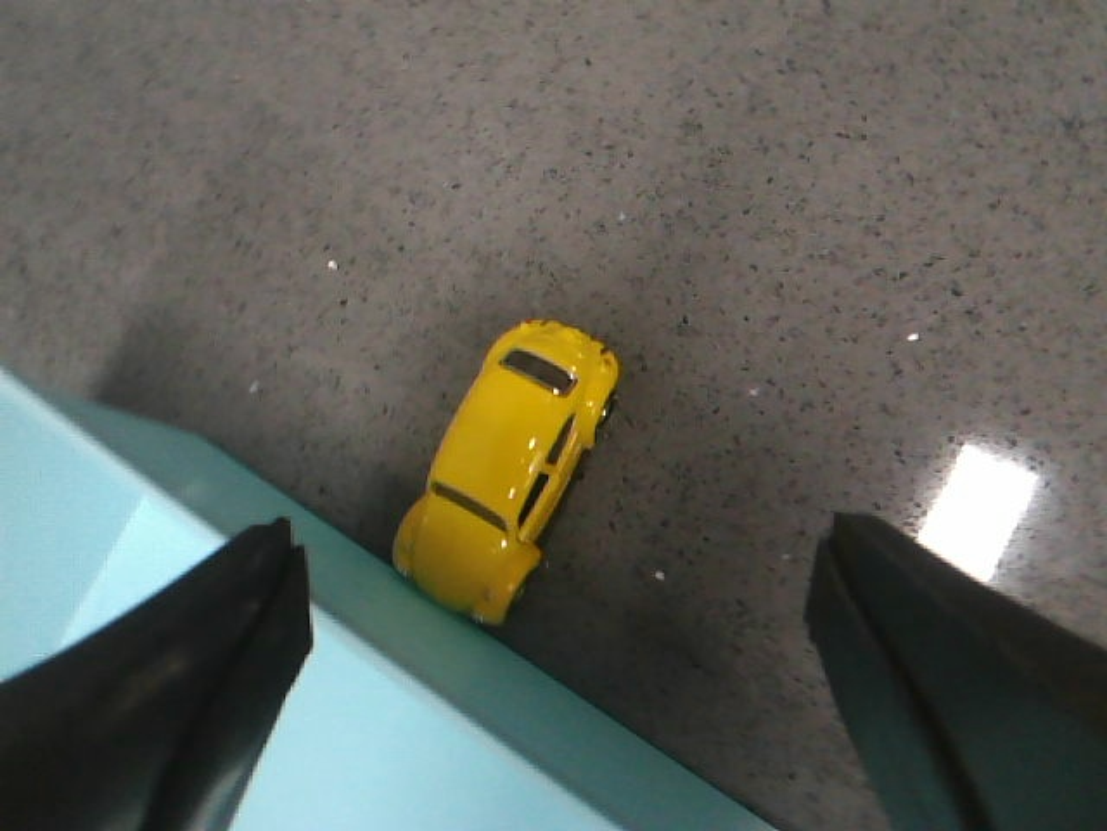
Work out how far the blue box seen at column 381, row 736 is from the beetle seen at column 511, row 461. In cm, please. 11.5 cm.
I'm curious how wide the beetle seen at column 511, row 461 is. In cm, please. 4.7 cm.
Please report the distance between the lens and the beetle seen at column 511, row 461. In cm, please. 27.4 cm.
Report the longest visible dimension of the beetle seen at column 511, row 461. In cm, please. 10.6 cm.
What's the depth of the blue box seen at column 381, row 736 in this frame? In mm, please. 304 mm.
